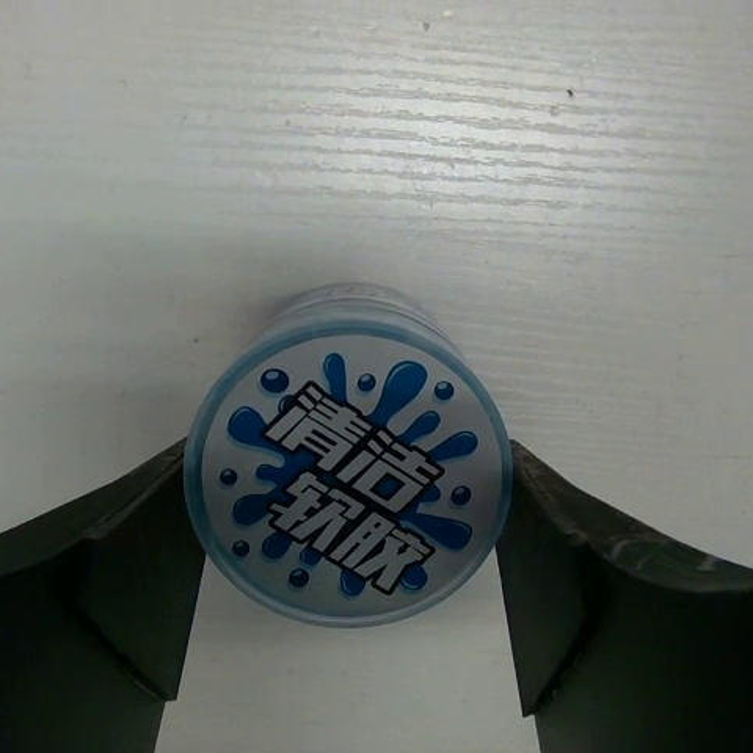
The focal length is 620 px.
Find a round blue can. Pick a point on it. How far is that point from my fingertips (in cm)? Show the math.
Where the fingertips would meet: at (353, 452), depth ≈ 14.9 cm
Round blue can: at (350, 463), depth ≈ 11.8 cm
Forward = object depth - fingertip depth = 11.8 - 14.9 = -3.1 cm
Right of the fingertips ≈ 0.1 cm
Down from the fingertips ≈ -0.1 cm
Distance = sqrt(forward^2 + right^2 + down^2) = sqrt((-3.1)^2 + 0.1^2 + (-0.1)^2) = 3.1 cm
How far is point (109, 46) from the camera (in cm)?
16.1
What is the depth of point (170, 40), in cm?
16.1
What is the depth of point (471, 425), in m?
0.117
